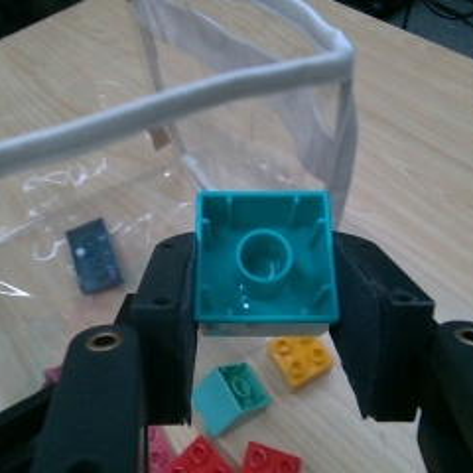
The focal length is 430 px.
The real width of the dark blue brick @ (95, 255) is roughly 31mm.
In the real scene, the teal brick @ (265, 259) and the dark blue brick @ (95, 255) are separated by 254mm, point to point.
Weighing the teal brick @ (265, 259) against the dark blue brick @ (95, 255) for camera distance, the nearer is the teal brick.
